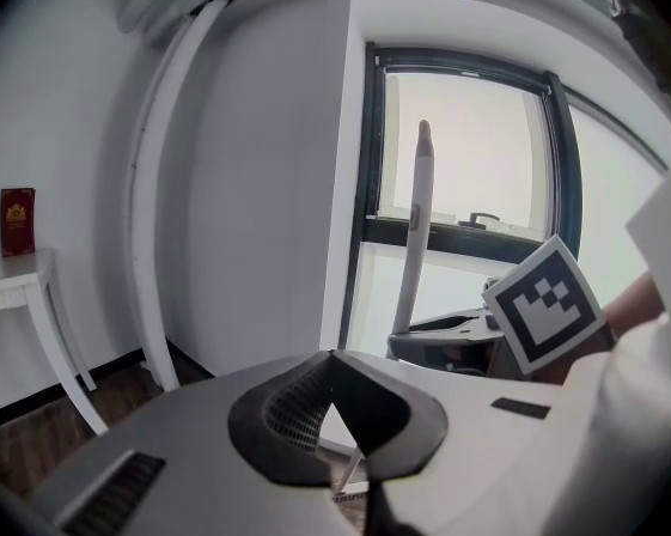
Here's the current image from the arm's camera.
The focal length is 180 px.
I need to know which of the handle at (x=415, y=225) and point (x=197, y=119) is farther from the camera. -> Point (x=197, y=119).
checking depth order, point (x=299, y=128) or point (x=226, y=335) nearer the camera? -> Point (x=299, y=128).
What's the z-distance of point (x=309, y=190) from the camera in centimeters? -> 43.0 centimetres.
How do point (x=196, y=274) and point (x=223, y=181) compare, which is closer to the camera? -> Point (x=223, y=181).
